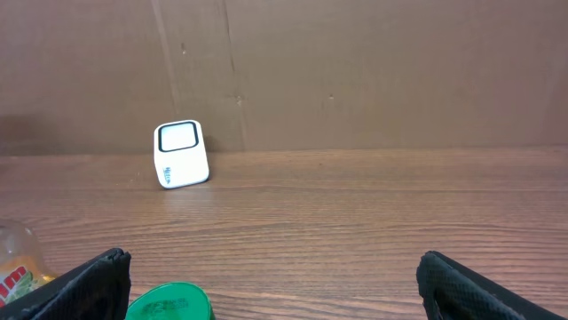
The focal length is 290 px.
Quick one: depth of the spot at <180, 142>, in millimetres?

534mm

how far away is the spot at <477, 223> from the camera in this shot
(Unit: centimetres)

38.0cm

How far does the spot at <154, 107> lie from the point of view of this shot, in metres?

0.643m

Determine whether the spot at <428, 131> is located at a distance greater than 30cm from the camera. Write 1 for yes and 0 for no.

1

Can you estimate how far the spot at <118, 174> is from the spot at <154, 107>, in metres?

0.166m

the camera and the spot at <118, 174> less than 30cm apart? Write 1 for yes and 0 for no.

0

